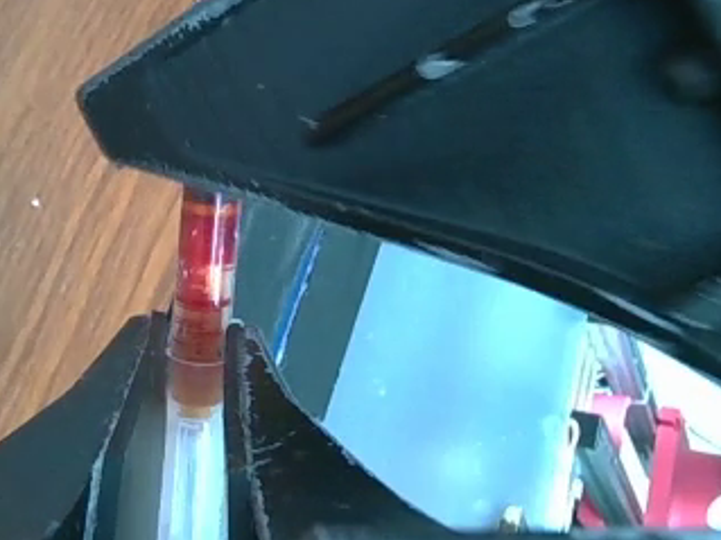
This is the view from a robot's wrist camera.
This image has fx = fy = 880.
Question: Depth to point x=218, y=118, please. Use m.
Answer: Roughly 0.12 meters.

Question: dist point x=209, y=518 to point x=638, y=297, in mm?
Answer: Roughly 86 millimeters.

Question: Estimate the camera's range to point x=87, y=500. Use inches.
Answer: Roughly 3 inches.

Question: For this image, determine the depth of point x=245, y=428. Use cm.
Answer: Roughly 9 centimeters.

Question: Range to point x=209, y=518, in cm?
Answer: Roughly 16 centimeters.

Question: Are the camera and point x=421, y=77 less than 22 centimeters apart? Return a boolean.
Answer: True

